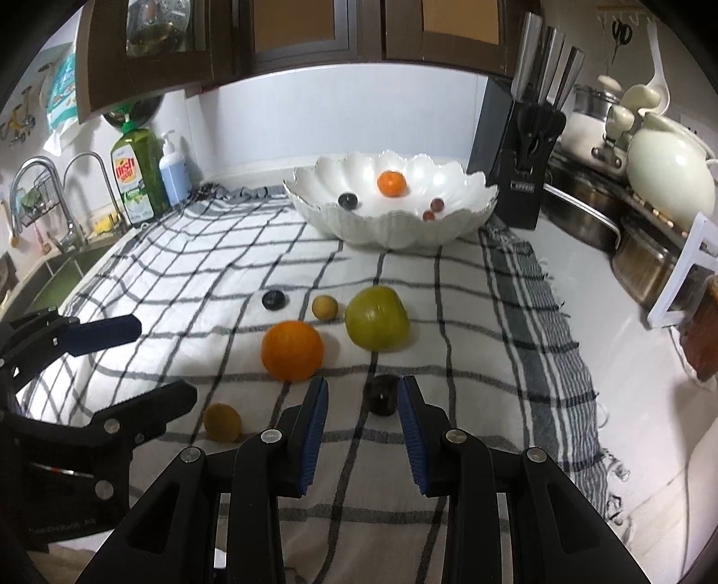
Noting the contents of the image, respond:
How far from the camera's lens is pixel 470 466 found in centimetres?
6.3

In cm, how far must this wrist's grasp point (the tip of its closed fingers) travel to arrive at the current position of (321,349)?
6.6

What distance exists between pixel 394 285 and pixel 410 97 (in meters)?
0.392

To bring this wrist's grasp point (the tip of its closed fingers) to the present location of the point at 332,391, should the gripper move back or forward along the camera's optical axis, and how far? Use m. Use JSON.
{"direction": "forward", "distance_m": 0.057}

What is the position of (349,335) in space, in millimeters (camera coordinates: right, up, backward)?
(-10, -19, -203)

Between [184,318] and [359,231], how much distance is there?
0.202m

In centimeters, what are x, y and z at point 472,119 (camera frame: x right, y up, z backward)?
(21.1, 36.7, -41.2)

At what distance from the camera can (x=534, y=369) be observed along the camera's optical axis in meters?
0.190

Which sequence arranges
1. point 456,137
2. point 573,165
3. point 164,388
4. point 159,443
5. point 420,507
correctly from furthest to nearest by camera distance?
point 456,137 > point 573,165 > point 159,443 > point 420,507 > point 164,388

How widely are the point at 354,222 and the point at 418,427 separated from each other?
215mm

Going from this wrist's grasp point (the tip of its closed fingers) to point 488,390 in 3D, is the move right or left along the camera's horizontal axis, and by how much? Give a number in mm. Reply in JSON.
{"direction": "right", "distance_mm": 90}

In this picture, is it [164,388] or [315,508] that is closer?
[164,388]

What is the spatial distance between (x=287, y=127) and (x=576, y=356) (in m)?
0.575

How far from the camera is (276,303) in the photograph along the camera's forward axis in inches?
9.59

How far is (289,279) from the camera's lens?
0.921ft

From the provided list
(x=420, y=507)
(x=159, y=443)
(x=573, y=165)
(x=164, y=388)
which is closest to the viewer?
(x=164, y=388)

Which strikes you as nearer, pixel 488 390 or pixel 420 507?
pixel 420 507

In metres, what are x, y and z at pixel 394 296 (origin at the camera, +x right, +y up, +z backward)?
(0.022, 0.009, -0.195)

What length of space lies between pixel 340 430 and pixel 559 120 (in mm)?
421

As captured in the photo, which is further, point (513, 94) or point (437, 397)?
point (513, 94)

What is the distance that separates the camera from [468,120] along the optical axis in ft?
1.363

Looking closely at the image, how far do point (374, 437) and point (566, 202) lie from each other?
42.8 centimetres

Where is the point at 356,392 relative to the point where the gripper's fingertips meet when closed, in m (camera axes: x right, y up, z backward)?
(-0.006, -0.021, -0.057)

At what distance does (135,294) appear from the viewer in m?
0.277

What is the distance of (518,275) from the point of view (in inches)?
11.06

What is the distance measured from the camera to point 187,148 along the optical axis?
445 millimetres

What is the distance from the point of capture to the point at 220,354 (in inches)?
8.28
